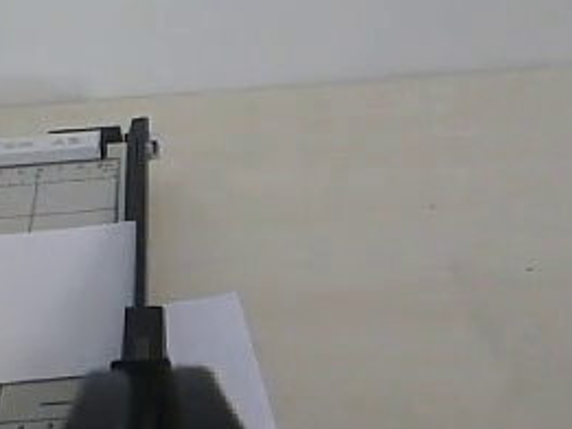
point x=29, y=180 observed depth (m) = 0.523
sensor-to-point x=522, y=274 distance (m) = 0.517
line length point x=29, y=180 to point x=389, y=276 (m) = 0.179
